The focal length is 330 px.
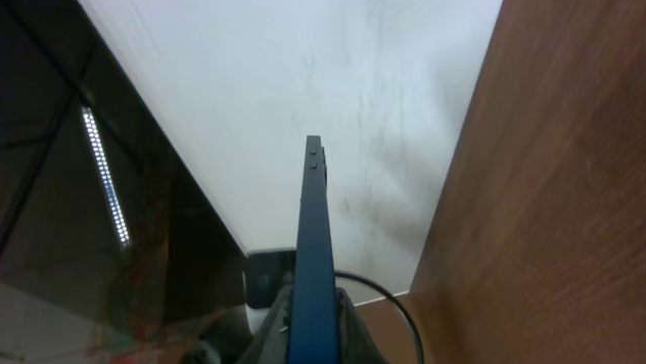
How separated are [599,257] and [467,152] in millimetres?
220

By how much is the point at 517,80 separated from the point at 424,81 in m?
0.098

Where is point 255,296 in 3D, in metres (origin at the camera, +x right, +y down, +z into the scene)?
(-0.049, 0.083, 0.241)

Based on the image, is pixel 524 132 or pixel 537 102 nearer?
pixel 537 102

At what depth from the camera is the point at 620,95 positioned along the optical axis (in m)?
0.234

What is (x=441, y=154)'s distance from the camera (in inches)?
20.11

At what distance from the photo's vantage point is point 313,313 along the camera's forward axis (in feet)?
0.238

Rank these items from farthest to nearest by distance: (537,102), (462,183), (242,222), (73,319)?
1. (73,319)
2. (242,222)
3. (462,183)
4. (537,102)

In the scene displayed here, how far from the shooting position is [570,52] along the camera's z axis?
26.7 cm

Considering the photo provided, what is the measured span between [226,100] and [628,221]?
0.375 metres

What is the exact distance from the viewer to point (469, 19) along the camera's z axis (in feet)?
1.124

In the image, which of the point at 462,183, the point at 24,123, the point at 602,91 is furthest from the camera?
the point at 24,123

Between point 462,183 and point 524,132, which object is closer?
point 524,132

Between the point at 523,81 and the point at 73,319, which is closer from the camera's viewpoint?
the point at 523,81

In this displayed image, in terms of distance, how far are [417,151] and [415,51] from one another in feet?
0.559

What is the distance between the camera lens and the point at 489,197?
0.436 meters

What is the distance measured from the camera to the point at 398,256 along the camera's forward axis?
0.779 m

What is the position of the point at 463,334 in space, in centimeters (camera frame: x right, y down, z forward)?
(26.8, 29.1, 62.9)

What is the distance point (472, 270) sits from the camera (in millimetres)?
531

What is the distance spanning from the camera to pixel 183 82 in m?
0.337

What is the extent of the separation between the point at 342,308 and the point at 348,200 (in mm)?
485

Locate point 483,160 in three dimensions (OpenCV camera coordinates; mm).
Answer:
(210, -29, 432)

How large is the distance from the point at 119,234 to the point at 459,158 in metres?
0.977
